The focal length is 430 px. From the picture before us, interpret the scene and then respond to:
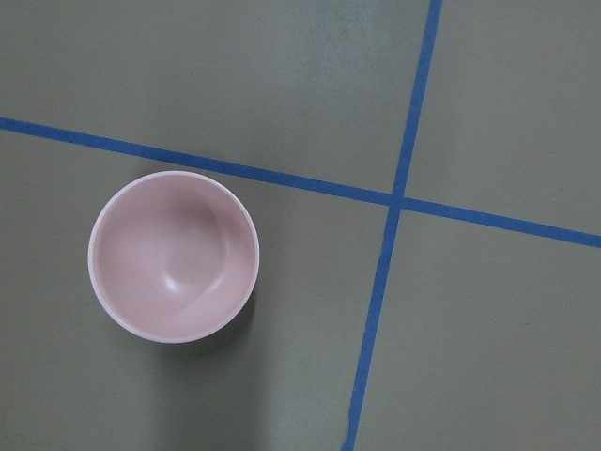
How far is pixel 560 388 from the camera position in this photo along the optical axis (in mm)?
366

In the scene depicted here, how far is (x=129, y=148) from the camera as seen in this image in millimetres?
372

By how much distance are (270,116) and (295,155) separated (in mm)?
40

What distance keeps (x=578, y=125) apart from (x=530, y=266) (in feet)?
0.419

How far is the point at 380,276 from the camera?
0.369 metres

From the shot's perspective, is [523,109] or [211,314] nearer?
[211,314]

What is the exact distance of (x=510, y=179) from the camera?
369 millimetres

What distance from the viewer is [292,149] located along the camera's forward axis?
1.220 feet

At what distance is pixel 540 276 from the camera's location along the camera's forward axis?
368mm

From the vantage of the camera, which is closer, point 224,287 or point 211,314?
point 211,314

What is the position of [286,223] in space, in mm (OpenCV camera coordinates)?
(-12, -1, 372)

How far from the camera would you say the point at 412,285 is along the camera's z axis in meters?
0.369

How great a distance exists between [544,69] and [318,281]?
265 mm

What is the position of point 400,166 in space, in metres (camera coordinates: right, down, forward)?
(0.085, -0.049, 0.370)

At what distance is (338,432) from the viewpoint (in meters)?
0.367

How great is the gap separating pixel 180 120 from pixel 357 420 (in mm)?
297

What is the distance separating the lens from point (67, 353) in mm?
369

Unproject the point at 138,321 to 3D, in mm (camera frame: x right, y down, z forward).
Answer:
(-119, 72, 318)

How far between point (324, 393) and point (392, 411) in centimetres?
5.9

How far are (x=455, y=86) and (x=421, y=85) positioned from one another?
30mm

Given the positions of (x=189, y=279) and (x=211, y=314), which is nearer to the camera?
(x=211, y=314)
